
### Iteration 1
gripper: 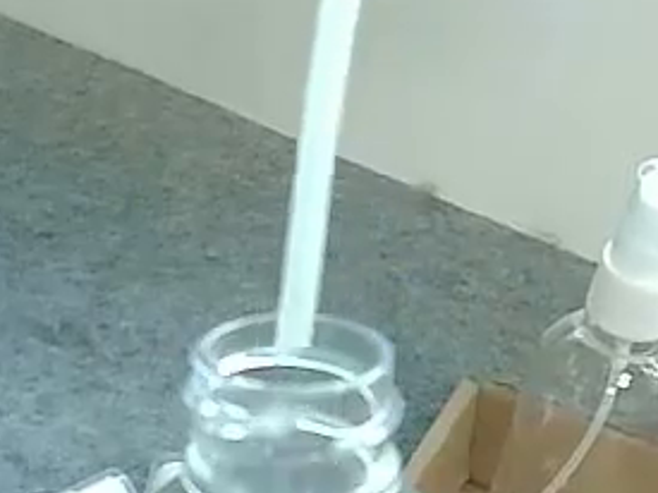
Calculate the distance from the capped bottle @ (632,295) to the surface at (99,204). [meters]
0.29 m.
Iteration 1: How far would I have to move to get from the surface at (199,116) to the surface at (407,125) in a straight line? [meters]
0.12 m.
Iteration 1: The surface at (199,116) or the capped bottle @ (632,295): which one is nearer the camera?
The capped bottle @ (632,295).

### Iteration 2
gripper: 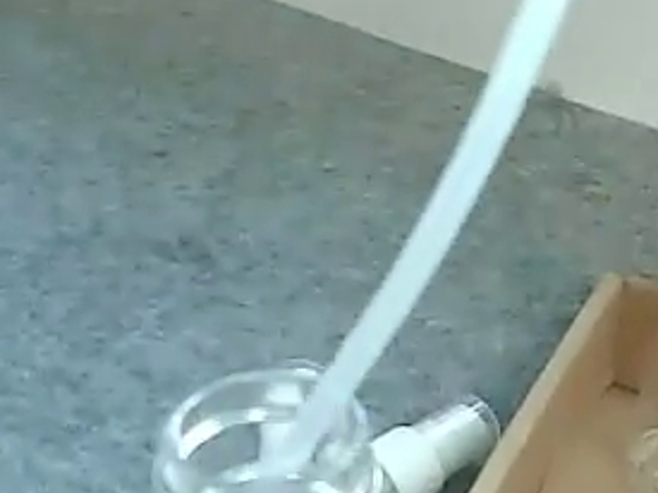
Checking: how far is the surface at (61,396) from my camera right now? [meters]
0.33 m.
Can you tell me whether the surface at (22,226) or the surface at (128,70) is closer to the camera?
The surface at (22,226).
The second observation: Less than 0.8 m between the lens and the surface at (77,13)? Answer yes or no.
Yes.
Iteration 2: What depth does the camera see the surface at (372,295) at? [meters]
0.38 m.
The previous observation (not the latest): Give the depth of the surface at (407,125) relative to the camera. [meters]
0.53 m.
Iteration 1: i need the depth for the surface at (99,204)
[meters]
0.49 m.
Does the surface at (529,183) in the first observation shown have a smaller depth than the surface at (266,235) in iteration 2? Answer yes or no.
No.
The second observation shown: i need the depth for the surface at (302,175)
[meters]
0.45 m.
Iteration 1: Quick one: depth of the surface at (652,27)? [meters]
0.45 m.
